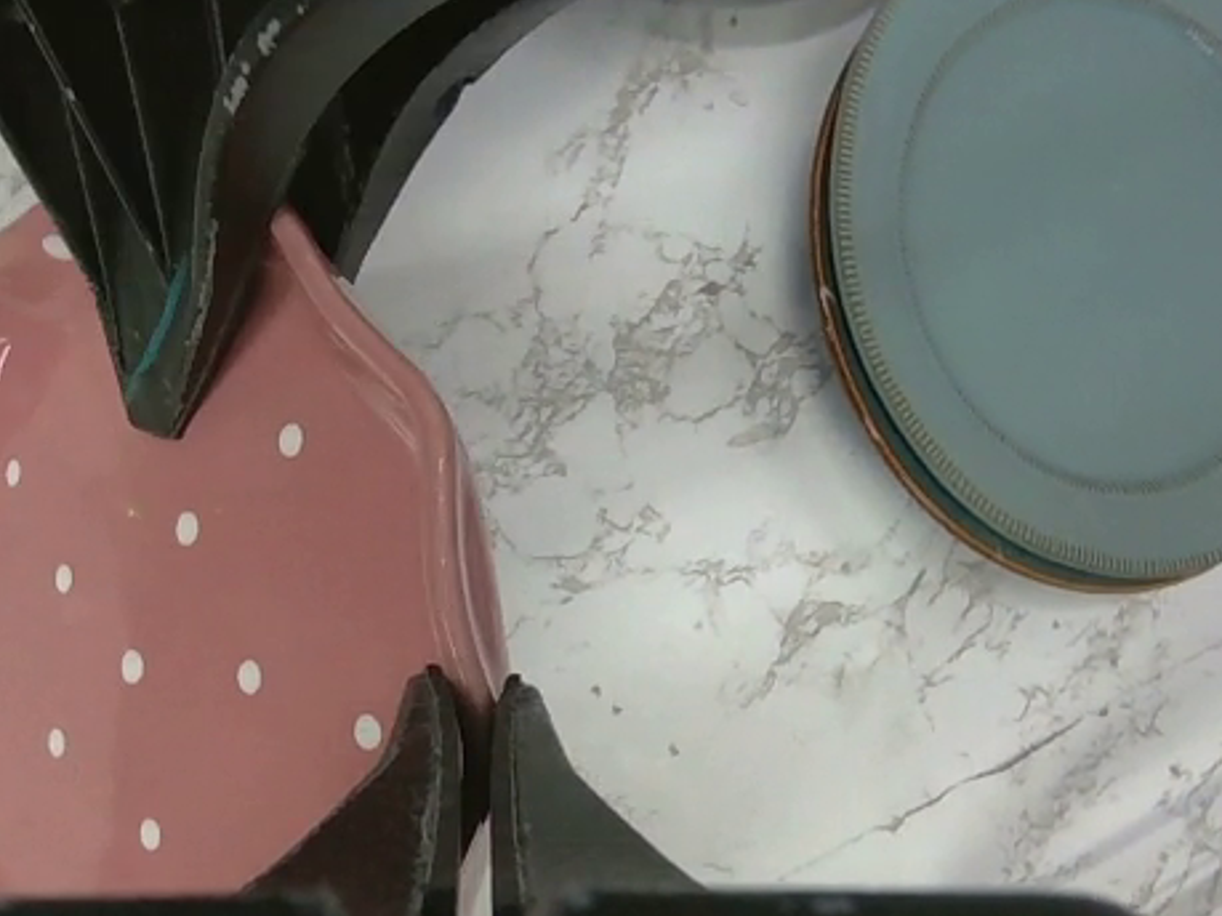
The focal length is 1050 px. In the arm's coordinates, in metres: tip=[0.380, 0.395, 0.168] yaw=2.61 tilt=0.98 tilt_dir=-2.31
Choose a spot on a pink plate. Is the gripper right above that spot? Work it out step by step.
Pink plate: at (131, 653)
Where the gripper would land: (326, 683)
Error right in the image ≈ -0.050 m
Error up in the image ≈ 0.009 m
Image right, in the arm's axes = (cos(yaw), sin(yaw)) = (cos(2.61), sin(2.61)) = (-0.862, 0.507)
Image up, in the arm's axes = (-sin(yaw), cos(yaw)) = (-0.507, -0.862)
Move = error right · image right + error up · image up = -0.050 · (-0.862, 0.507) + 0.009 · (-0.507, -0.862) = (0.039, -0.033) m
New position = tip + move = (0.380, 0.395) + (0.039, -0.033) = (0.419, 0.362) m
Length of the move = √(0.039² + (-0.033)²) = 0.051 m
Lined up (within 0.02 m)? 0.051 ≥ 0.02, so no
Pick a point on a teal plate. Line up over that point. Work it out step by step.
Teal plate: at (1090, 214)
Where the gripper would land: (326, 683)
Error right in the image ≈ 0.247 m
Error up in the image ≈ 0.152 m
Image right, in the arm's axes = (cos(yaw), sin(yaw)) = (cos(2.61), sin(2.61)) = (-0.862, 0.507)
Image up, in the arm's axes = (-sin(yaw), cos(yaw)) = (-0.507, -0.862)
Move = error right · image right + error up · image up = 0.247 · (-0.862, 0.507) + 0.152 · (-0.507, -0.862) = (-0.290, -0.006) m
New position = tip + move = (0.380, 0.395) + (-0.290, -0.006) = (0.090, 0.389) m
Length of the move = √((-0.290)² + (-0.006)²) = 0.290 m
Lined up before the move (within 0.02 m)? 0.290 ≥ 0.02, so no
